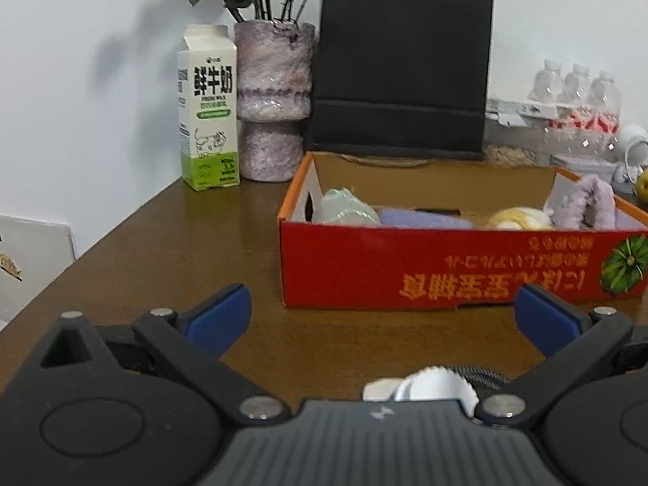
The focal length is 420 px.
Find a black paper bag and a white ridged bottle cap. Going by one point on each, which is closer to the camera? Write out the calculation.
Black paper bag: at (401, 64), depth ≈ 58.6 cm
White ridged bottle cap: at (430, 386), depth ≈ 17.3 cm
Depths: 17.3 < 58.6
Closer to the camera: white ridged bottle cap
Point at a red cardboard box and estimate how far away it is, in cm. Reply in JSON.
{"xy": [441, 264], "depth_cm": 29.3}
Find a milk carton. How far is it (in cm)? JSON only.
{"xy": [208, 114], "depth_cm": 53.5}
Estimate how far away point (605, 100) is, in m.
0.704
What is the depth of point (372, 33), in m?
0.574
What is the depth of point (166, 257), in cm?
35.4
